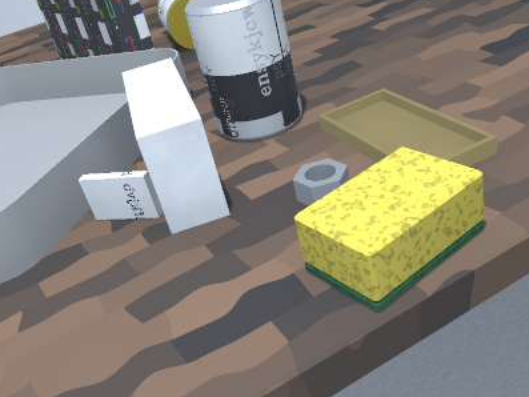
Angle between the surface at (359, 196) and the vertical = 90 deg
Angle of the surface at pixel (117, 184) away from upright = 2 deg
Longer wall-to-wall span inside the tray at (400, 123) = 121mm
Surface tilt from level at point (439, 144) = 0 deg
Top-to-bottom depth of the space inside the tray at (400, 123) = 8mm
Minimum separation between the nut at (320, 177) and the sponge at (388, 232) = 31mm
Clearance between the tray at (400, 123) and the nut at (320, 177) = 30mm
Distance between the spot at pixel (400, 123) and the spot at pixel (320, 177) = 92mm
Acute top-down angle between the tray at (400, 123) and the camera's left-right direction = 65 deg
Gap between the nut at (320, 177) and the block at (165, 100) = 46mm
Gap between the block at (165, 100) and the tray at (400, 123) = 95mm
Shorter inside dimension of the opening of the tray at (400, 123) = 55mm
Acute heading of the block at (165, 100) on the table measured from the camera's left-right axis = 75 deg
